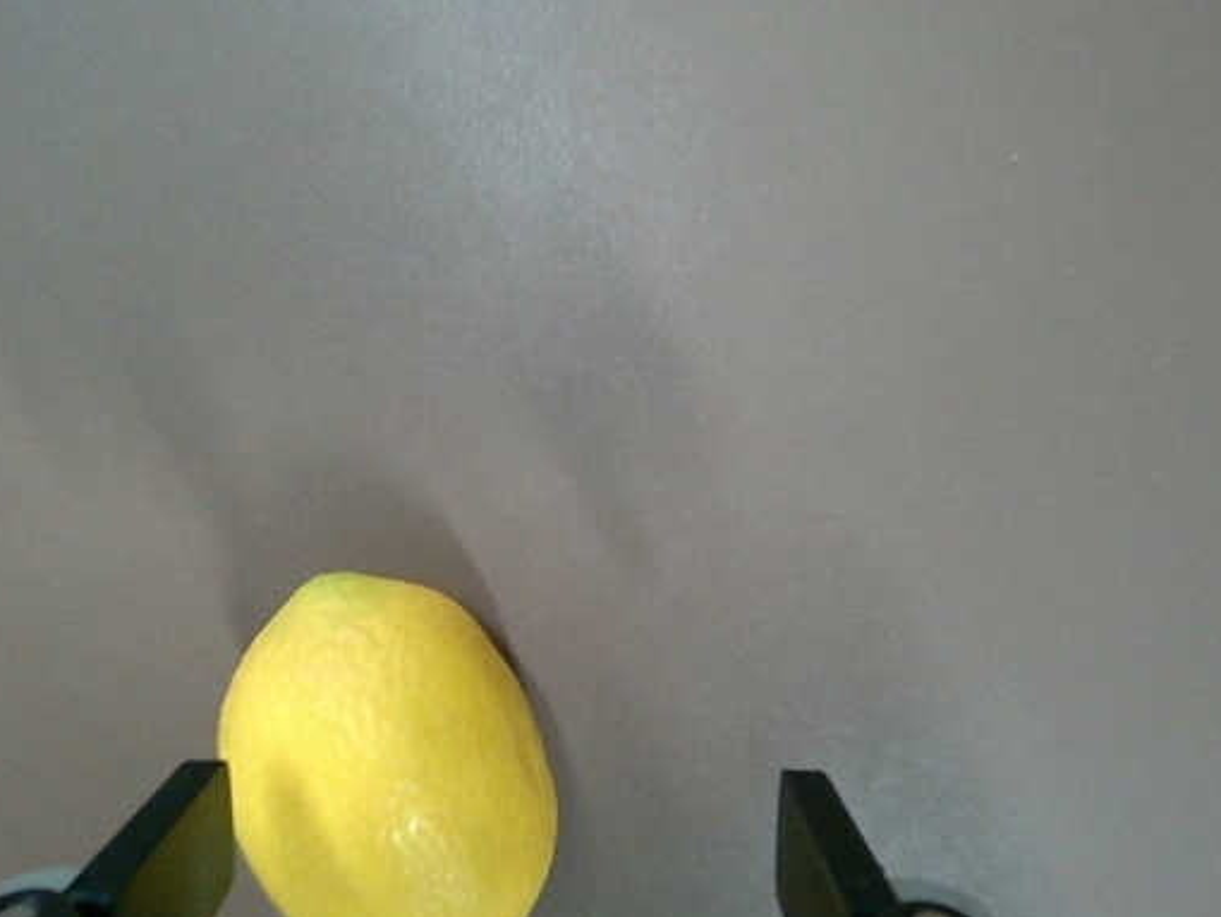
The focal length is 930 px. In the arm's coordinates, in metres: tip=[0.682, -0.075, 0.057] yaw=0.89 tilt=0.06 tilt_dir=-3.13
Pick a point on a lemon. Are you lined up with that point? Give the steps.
Lemon: at (391, 772)
Going straight down, the gripper lands at: (518, 767)
Offset right in the picture ≈ -0.021 m
Offset up in the picture ≈ 0.006 m
Picture right, in the arm's axes = (cos(yaw), sin(yaw)) = (cos(0.89), sin(0.89)) = (0.629, 0.777)
Picture up, in the arm's axes = (-sin(yaw), cos(yaw)) = (-0.777, 0.629)
Move = offset right × picture right + offset up × picture up = -0.021 × (0.629, 0.777) + 0.006 × (-0.777, 0.629) = (-0.018, -0.013) m
Goal = tip + move = (0.682, -0.075) + (-0.018, -0.013) = (0.664, -0.088) m
Length of the move = √((-0.018)² + (-0.013)²) = 0.022 m
Lined up (within 0.02 m)? 0.022 ≥ 0.02, so no
